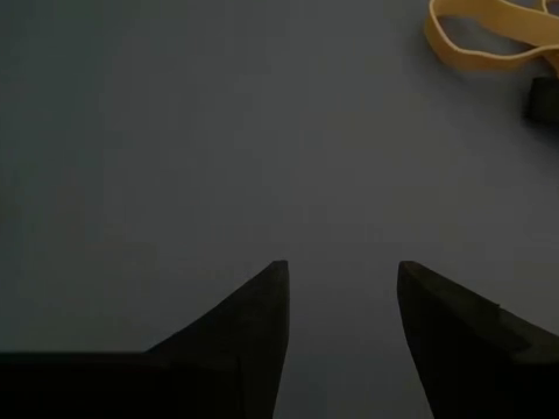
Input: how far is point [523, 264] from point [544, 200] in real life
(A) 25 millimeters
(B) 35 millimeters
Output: (B) 35 millimeters
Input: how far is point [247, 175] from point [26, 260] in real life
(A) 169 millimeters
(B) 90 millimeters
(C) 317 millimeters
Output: (B) 90 millimeters
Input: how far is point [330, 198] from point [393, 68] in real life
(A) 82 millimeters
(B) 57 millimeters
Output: (A) 82 millimeters
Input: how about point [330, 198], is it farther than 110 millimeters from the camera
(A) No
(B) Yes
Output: (B) Yes
